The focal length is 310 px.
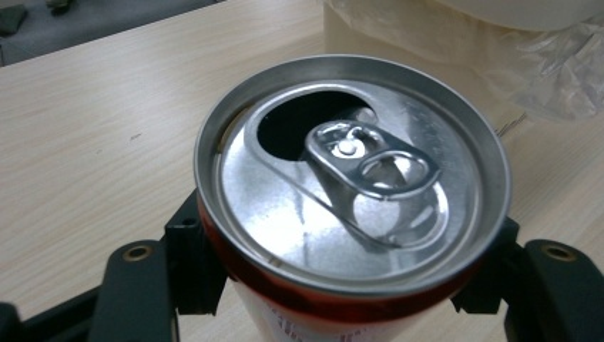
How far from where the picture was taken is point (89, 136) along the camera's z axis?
11.18 inches

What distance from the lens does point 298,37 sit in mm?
386

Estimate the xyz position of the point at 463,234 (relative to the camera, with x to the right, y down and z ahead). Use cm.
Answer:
(3.8, 1.5, 7.2)

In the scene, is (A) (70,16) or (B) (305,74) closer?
(B) (305,74)

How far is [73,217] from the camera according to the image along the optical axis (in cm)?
23.2

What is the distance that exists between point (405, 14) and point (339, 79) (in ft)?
0.282

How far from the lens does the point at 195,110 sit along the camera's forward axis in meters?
0.305

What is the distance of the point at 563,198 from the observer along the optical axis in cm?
24.1

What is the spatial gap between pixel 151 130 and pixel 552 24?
0.293m

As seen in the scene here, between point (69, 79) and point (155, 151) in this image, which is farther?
point (69, 79)

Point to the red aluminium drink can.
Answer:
(352, 193)

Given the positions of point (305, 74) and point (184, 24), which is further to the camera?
point (184, 24)

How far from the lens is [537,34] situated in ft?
0.445

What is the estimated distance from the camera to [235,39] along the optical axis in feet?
1.266

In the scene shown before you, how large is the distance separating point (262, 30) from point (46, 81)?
25.2 cm

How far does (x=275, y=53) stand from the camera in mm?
366

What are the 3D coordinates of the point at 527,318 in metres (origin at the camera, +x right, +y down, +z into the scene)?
(0.046, 0.030, 0.063)

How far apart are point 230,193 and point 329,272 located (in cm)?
3.1
